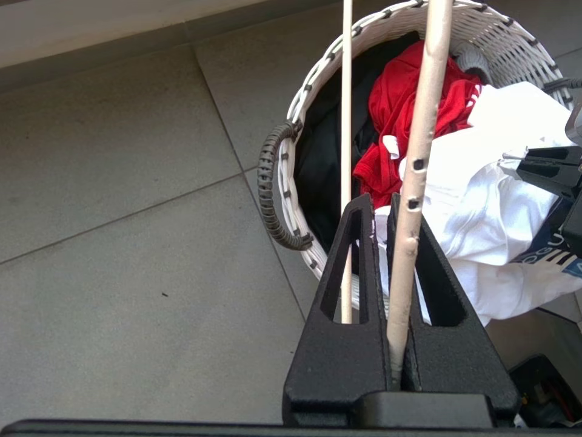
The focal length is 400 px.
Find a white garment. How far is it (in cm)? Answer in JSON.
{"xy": [486, 210], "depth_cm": 35.7}
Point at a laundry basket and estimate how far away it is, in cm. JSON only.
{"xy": [521, 62], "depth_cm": 48.7}
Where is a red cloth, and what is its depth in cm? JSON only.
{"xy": [391, 98], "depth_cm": 44.6}
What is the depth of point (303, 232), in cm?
41.3
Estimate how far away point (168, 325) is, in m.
0.676
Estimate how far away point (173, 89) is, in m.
0.663
